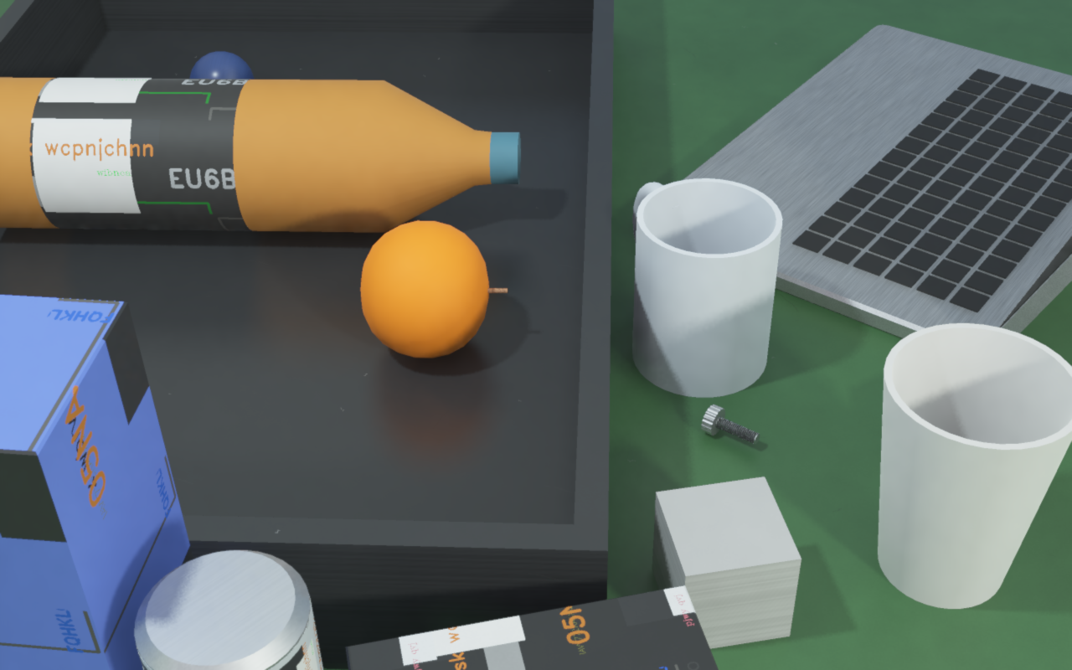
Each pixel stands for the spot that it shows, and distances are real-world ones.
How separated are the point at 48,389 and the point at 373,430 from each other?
0.936 feet

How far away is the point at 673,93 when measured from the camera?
0.940m

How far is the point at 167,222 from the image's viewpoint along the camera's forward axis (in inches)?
30.60

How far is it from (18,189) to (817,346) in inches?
17.84

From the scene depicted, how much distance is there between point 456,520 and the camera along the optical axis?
617 mm

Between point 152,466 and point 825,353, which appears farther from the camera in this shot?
point 825,353

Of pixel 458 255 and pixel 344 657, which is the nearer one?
pixel 344 657

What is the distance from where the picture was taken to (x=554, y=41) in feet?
3.281

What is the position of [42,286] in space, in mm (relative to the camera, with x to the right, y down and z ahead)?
(-281, -27, 767)

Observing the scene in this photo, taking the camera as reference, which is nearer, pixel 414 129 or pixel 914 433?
pixel 914 433

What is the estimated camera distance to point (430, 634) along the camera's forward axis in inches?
18.91

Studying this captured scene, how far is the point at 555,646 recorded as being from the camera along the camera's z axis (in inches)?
18.70

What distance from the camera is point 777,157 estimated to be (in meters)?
0.847

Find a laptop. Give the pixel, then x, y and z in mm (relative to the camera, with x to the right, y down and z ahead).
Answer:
(917, 184), at (231, -91, 816)

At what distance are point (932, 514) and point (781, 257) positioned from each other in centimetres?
25.1

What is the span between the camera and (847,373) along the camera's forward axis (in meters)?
0.699

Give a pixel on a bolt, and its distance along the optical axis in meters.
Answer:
[718,422], 0.657 meters

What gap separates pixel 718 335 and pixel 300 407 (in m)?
0.212

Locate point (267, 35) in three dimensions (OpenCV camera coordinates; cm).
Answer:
(-20.2, -22.6, 101.6)
